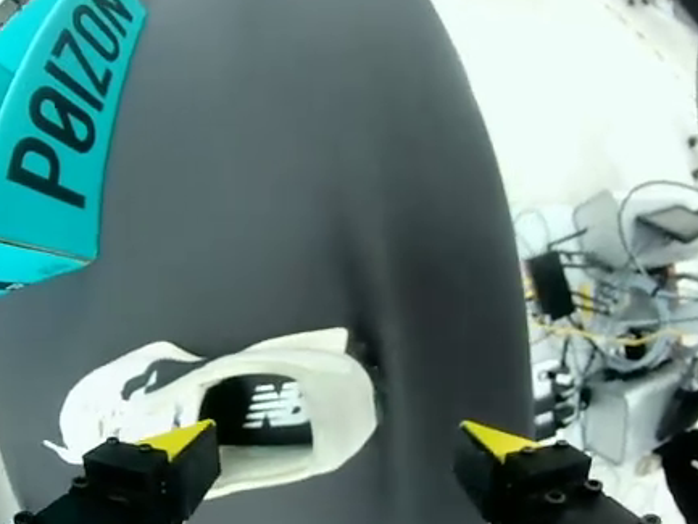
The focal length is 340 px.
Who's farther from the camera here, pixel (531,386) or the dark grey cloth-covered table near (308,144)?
the dark grey cloth-covered table near (308,144)
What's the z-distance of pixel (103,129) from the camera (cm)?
28.8 cm
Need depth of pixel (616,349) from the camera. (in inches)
30.1 in
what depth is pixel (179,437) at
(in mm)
83 mm
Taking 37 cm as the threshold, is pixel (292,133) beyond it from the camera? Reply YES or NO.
NO
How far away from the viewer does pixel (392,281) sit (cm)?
25.9 cm
